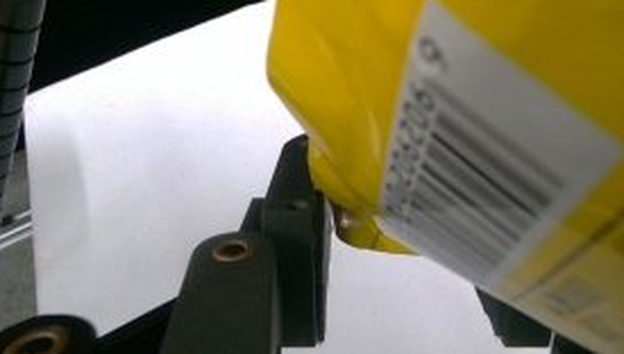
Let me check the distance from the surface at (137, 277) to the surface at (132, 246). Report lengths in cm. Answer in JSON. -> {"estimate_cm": 2.1}
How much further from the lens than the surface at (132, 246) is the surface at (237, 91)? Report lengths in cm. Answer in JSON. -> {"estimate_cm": 5.8}
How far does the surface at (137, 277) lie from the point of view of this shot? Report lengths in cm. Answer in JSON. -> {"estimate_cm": 25.7}
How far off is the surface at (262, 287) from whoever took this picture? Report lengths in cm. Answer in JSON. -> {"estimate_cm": 7.0}
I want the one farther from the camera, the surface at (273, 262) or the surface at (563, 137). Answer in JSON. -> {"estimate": "surface at (273, 262)"}
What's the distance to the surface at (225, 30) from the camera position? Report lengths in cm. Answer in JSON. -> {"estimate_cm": 37.7}
